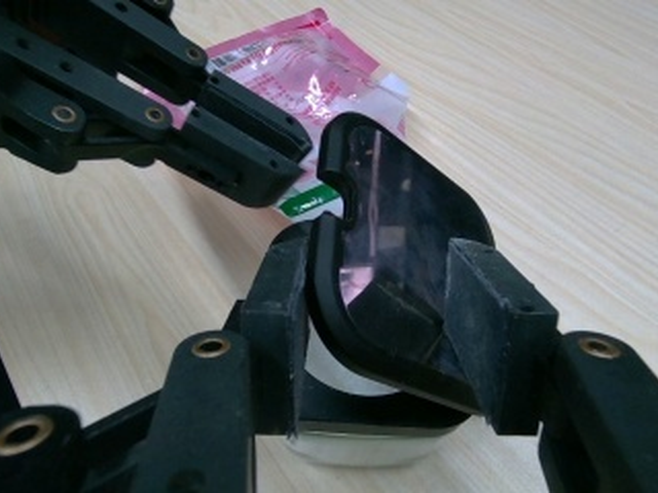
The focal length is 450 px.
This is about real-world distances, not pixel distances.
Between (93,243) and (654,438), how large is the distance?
282 millimetres

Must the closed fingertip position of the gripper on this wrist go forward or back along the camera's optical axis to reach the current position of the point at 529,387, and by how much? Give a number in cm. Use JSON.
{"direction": "back", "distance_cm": 3.8}

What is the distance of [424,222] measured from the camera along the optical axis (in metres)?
0.153

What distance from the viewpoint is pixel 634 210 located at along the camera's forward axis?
0.273 meters

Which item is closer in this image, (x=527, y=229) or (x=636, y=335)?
(x=636, y=335)

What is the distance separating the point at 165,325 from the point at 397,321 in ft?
0.542

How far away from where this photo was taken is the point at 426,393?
10.8 cm

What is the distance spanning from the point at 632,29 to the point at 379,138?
1.227 feet

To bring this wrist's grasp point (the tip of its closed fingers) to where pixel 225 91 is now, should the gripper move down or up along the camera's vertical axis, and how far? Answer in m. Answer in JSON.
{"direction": "up", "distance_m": 0.063}

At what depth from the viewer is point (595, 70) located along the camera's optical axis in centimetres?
35.4

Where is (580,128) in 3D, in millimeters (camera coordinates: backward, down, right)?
(-316, -85, 182)

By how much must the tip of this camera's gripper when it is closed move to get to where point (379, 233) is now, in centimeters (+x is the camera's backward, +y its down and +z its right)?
(-1.8, -1.0, 0.3)

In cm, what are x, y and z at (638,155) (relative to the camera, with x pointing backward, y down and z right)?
(-30.1, -6.3, 21.4)

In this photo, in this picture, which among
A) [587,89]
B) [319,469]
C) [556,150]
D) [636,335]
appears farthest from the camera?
[587,89]

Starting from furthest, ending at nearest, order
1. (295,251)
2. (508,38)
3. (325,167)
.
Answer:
1. (508,38)
2. (325,167)
3. (295,251)

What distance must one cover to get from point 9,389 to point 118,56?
26.1cm

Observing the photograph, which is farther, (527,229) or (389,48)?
(389,48)

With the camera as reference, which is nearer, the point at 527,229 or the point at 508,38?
the point at 527,229

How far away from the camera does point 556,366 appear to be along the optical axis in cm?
6.8

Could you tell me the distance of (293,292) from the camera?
77 millimetres

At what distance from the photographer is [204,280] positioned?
0.253 metres

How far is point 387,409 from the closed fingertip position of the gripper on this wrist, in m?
0.054

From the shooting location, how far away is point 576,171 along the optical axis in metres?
0.292

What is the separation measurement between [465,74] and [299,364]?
0.335 metres

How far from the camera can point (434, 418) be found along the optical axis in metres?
0.142

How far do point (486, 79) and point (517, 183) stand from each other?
0.367ft

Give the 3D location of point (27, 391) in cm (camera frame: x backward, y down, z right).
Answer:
(-22.0, 7.1, -14.6)
